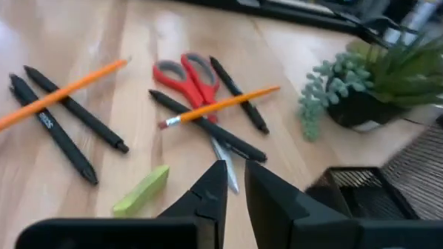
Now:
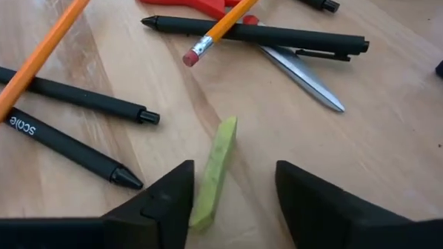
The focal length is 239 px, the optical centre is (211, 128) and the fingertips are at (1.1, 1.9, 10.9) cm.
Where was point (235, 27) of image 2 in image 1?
[199, 118]
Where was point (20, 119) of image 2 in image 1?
[46, 116]
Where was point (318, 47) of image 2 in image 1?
[240, 150]
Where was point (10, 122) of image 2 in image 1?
[39, 115]
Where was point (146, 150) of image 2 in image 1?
[109, 164]
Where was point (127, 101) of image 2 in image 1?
[114, 132]
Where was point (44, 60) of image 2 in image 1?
[78, 88]
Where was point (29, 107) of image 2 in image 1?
[54, 111]
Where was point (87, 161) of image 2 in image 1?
[72, 157]
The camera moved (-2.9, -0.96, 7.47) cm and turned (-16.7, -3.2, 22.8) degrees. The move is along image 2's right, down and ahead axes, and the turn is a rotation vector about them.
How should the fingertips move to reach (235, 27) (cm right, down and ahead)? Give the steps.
In image 1: (199, 118)
Lens distortion: small
Corrected for the turn = (199, 118) rotated by (16.7, 3.2, -22.8) degrees = (194, 50)
Shift in x = 194 - 235 = -41 px
Pixels from centre = 194 - 211 = -17 px
Depth = (focal length · move right - pixels from centre · move ahead) / shift = (239 · (-2.9) - (-17) · 7.47) / (-41) = (-693.1 - (-126.99)) / (-41) = -566.11 / (-41) = 13.8 cm
Right of the camera = (x - centre x) · depth / focal length = (235 - 211) · 13.8 / 239 = 1.4 cm
Down from the camera = (y - centre y) · depth / focal length = (27 - 128) · 13.8 / 239 = -5.8 cm
Offset = (right, down, depth) - fingertips = (1.4, -5.8, 13.8) - (1.1, 1.9, 10.9) = (0.3, -7.7, 2.9) cm
Between the fingers? no
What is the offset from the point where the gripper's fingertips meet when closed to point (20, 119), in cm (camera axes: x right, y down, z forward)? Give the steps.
In image 1: (46, 116)
Lens distortion: small
Corrected for the turn = (46, 116) rotated by (16.7, 3.2, -22.8) degrees = (57, 110)
Shift in x = 57 - 20 = 37 px
Pixels from centre = 57 - 211 = -154 px
Depth = (focal length · move right - pixels from centre · move ahead) / shift = (239 · (-2.9) - (-154) · 7.47) / 37 = (-693.1 - (-1150.38)) / 37 = 457.28 / 37 = 12.4 cm
Right of the camera = (x - centre x) · depth / focal length = (20 - 211) · 12.4 / 239 = -9.9 cm
Down from the camera = (y - centre y) · depth / focal length = (119 - 128) · 12.4 / 239 = -0.5 cm
Offset = (right, down, depth) - fingertips = (-9.9, -0.5, 12.4) - (1.1, 1.9, 10.9) = (-11.0, -2.4, 1.5) cm
Between the fingers? no
